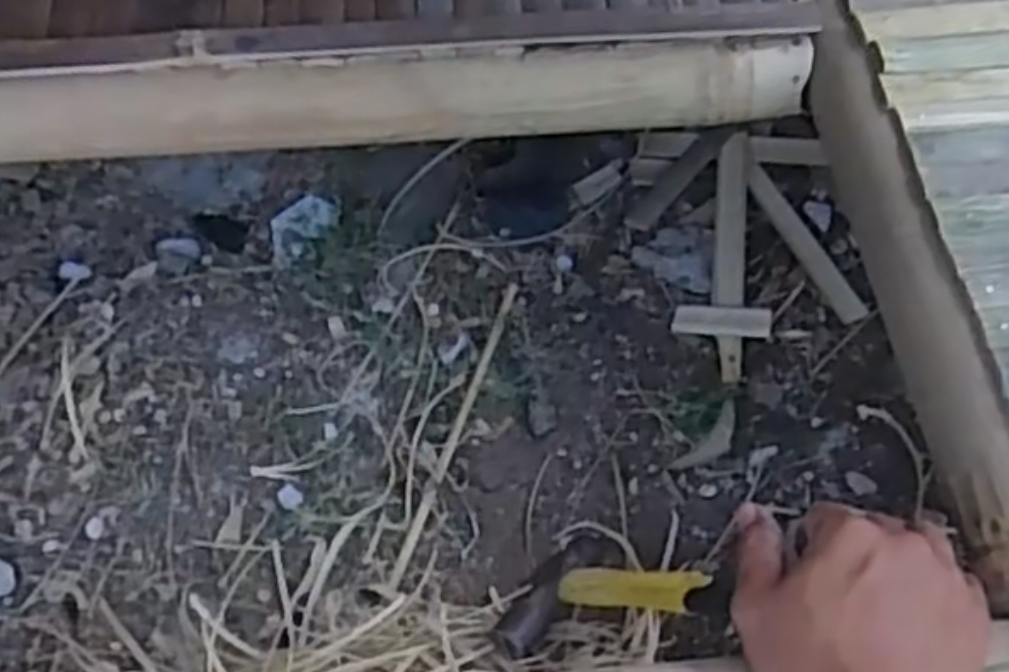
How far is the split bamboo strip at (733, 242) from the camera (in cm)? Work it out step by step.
Opposite edges: (733, 132), (724, 384)
Physical size ≈ 20.5 cm
Size in the image = √((733 − 724)² + (384 − 132)²) = 252 px
Focal length ≈ 1100 px
Depth = focal length × physical size / size in the image = 1100 × 20.5 / 252 = 89.5 cm
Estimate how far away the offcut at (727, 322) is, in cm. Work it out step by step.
Opposite edges: (671, 319), (772, 325)
Physical size ≈ 7.9 cm
Size in the image = √((772 − 671)² + (325 − 319)²) = 101 px
Depth = focal length × physical size / size in the image = 1100 × 7.9 / 101 = 86.0 cm
